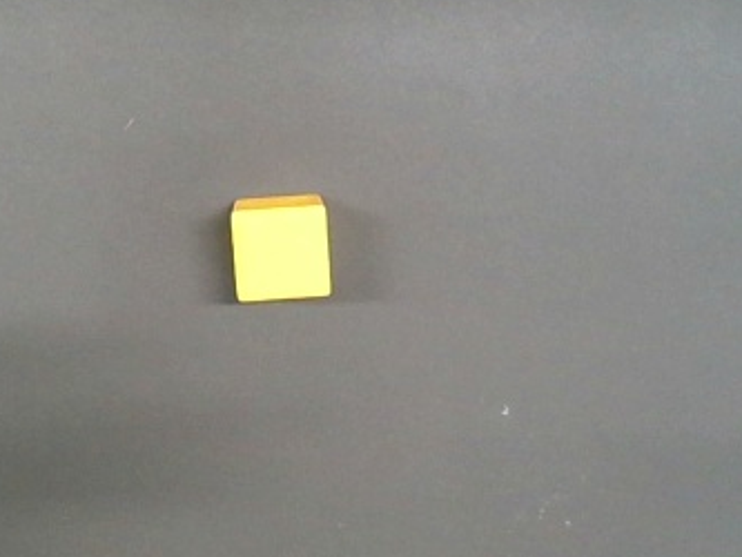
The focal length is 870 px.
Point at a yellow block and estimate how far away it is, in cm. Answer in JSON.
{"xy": [277, 232], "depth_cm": 46.1}
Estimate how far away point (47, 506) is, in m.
0.543
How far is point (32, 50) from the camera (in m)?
0.484
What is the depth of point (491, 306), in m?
0.521
